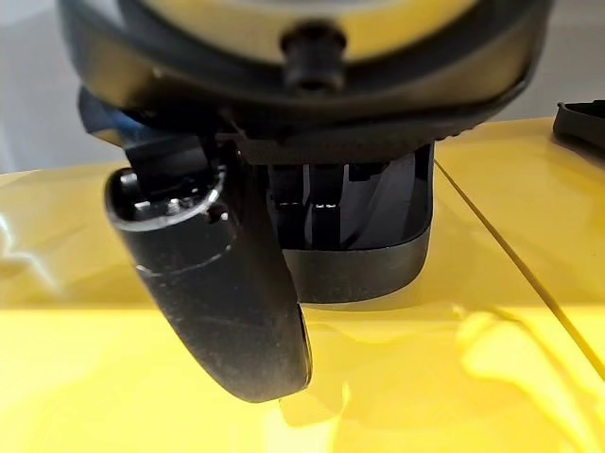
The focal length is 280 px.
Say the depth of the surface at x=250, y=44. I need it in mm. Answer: 42 millimeters.
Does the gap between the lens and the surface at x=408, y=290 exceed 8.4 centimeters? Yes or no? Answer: Yes.
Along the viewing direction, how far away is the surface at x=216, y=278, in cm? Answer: 6.2 centimeters.
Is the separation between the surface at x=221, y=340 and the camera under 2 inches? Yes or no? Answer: No.
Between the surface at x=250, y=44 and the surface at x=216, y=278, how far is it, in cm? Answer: 4.4 centimeters.
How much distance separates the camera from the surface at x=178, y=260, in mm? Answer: 58 millimeters.
